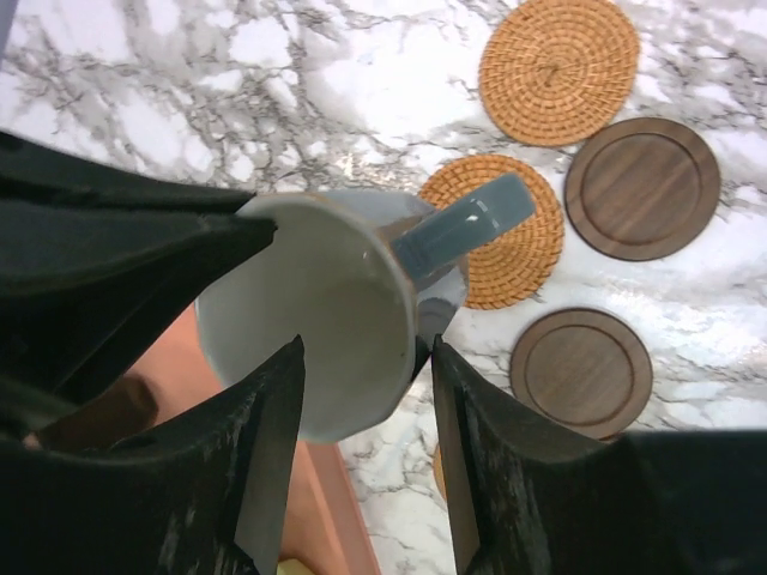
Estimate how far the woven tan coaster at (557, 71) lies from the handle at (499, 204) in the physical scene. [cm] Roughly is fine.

It's about 23 cm.

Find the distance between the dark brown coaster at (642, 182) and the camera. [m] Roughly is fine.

The dark brown coaster at (642, 182) sits about 0.30 m away.

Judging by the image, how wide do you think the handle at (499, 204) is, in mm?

Probably around 14 mm.

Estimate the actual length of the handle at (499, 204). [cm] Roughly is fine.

I make the handle at (499, 204) about 4 cm.

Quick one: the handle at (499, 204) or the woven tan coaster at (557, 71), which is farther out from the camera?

the woven tan coaster

